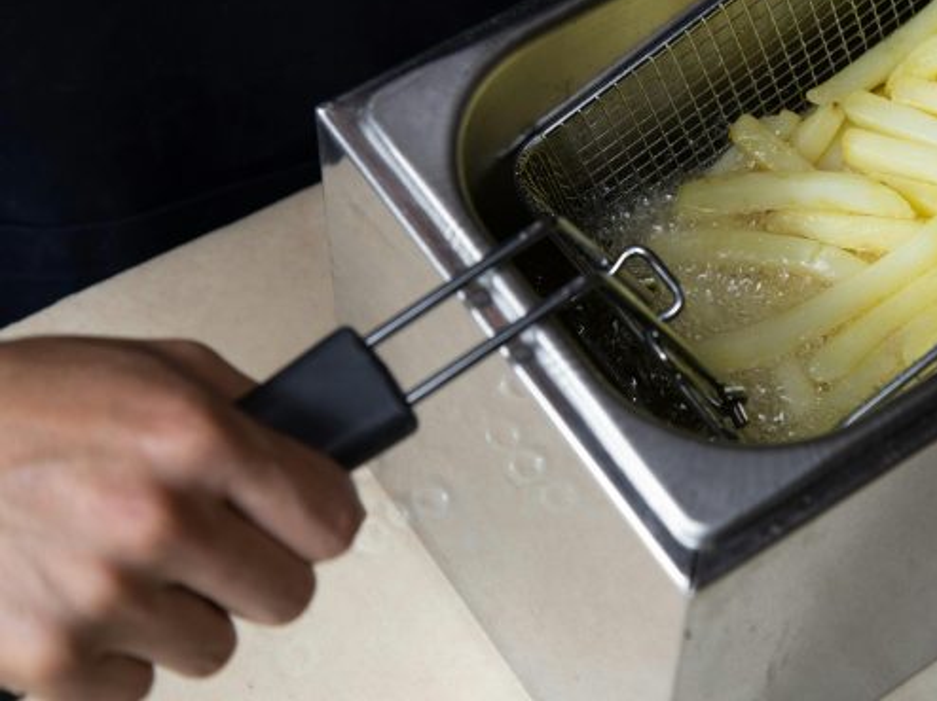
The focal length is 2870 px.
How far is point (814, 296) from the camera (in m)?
0.908
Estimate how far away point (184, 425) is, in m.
0.727
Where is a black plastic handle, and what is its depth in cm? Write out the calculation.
Pixel: (336, 400)
Endpoints: (251, 391), (418, 421)
Apparent span = √((418 - 251)² + (421 - 391)²) = 170 px
True span ≈ 4.5 cm
Distance from the camera = focal length · true span / apparent span = 2870 · 4.5 / 170 = 76.0 cm
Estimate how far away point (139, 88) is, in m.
1.043
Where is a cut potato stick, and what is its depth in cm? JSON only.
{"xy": [837, 300], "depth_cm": 89.7}
